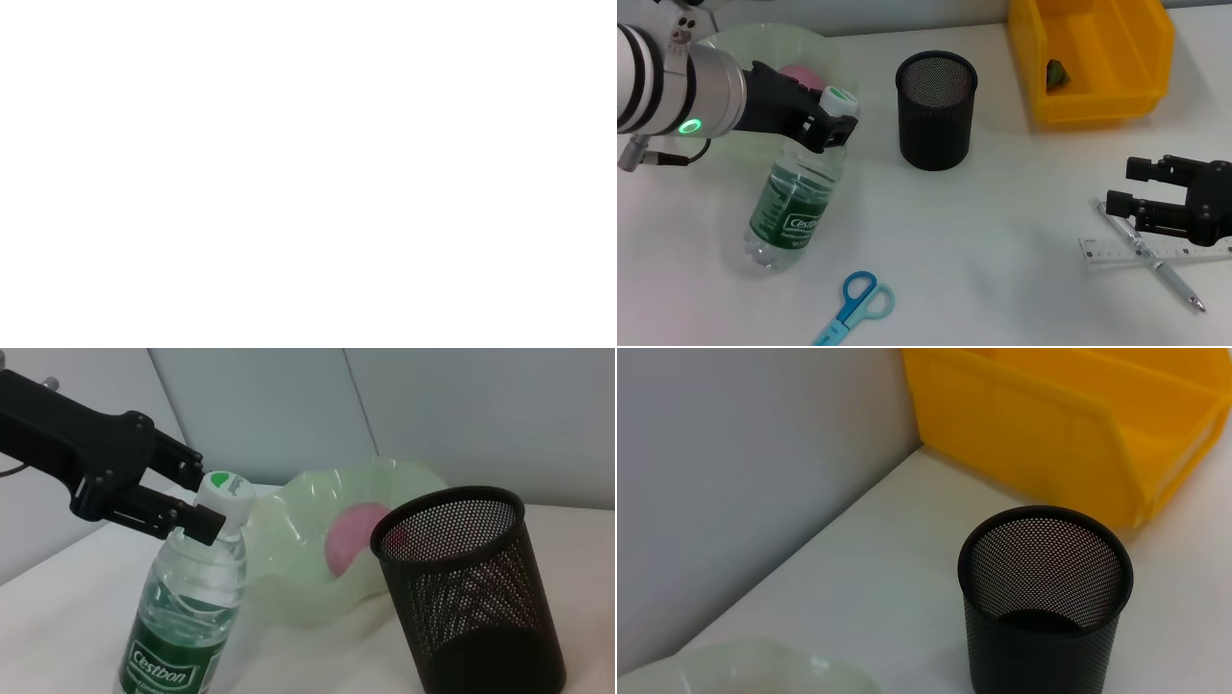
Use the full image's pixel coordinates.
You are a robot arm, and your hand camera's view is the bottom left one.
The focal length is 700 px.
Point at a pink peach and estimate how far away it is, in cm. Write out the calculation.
Location: (355, 533)
Edges: (329, 566), (370, 503)
Size in pixels = sqrt((370 - 329)^2 + (566 - 503)^2) = 75 px
Actual size: about 5.9 cm
Distance from the camera = focal length * actual size / size in pixels = 700 * 5.9 / 75 = 55.1 cm
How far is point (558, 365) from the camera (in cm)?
51.5
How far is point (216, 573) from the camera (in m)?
0.404
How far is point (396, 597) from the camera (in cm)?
37.4
